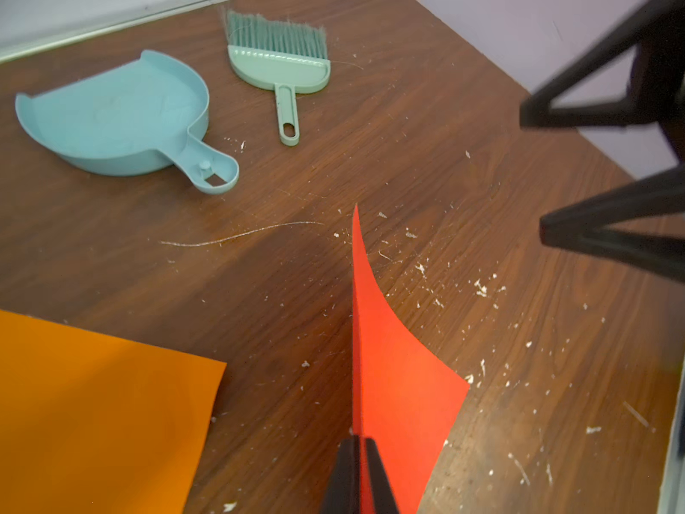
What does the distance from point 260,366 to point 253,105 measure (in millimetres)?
266

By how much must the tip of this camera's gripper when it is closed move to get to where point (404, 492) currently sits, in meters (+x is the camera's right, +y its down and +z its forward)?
(0.037, 0.086, 0.086)

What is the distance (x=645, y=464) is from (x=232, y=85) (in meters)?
0.558

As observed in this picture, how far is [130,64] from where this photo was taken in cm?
31.4

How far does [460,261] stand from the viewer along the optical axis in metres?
0.306

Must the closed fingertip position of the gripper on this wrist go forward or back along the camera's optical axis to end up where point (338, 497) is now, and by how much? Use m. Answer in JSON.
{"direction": "back", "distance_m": 0.028}

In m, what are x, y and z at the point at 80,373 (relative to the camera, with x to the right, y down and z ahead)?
(-0.175, 0.073, 0.195)

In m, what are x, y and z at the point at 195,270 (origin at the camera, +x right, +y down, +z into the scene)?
(-0.120, 0.011, 0.242)

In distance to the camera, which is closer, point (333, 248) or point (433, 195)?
point (333, 248)

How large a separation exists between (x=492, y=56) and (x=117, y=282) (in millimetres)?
638

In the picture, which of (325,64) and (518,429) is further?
(325,64)

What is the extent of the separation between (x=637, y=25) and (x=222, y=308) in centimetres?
29.8

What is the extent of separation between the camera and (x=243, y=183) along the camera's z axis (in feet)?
0.949

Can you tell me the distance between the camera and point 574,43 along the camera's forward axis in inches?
17.71

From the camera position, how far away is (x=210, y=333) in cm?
22.2

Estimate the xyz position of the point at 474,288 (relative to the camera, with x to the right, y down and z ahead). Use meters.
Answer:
(0.138, 0.032, 0.294)

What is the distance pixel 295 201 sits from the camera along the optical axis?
293 mm

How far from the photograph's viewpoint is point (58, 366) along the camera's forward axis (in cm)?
19.4

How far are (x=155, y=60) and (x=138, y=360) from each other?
281 millimetres

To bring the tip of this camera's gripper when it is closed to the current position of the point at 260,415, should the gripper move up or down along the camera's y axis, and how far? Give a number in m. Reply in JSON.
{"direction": "down", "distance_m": 0.050}

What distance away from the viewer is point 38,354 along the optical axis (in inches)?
7.69

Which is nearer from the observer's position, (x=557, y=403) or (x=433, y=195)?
(x=557, y=403)

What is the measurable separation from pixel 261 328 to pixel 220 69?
0.952 ft

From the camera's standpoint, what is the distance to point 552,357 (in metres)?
0.278

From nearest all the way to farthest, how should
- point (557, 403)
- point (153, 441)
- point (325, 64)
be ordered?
point (153, 441) < point (557, 403) < point (325, 64)

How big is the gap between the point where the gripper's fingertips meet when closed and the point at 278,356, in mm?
145

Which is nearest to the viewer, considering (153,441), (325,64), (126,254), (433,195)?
(153,441)
